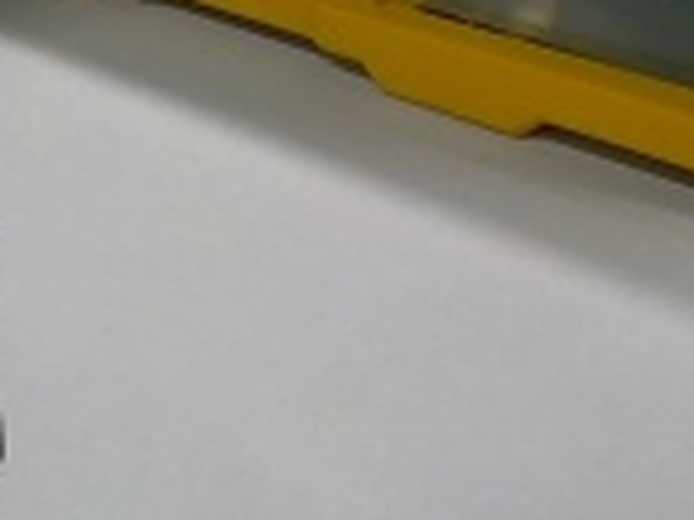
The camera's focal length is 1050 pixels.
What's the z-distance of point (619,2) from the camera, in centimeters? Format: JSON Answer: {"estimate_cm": 28}
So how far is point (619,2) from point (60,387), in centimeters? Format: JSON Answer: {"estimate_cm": 18}
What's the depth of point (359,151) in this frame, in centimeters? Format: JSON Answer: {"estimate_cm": 30}
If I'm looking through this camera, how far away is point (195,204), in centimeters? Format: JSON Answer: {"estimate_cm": 28}
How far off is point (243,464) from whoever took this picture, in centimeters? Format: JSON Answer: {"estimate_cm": 20}
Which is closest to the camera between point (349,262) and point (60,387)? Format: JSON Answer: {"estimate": "point (60,387)"}
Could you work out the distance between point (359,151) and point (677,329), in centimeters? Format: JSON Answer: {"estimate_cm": 11}
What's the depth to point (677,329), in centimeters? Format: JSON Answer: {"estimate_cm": 23}
